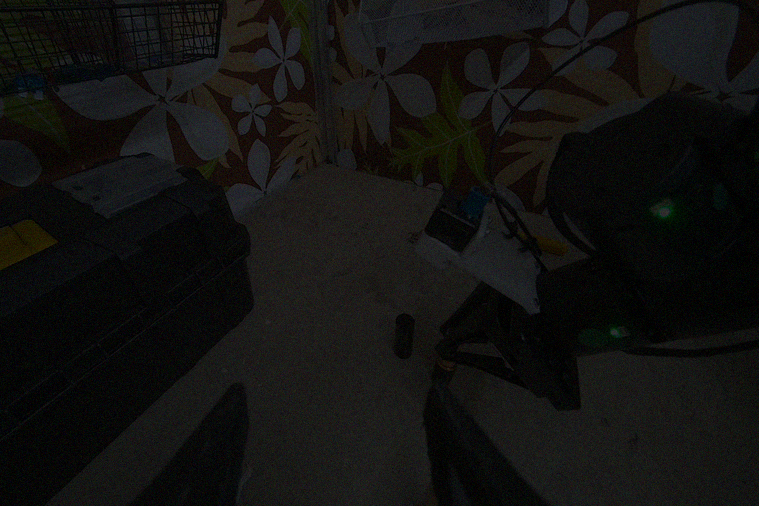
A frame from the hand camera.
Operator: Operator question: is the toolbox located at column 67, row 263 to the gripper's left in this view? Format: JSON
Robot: {"answer": true}
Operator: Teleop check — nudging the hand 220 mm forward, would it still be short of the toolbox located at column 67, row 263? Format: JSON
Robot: {"answer": false}
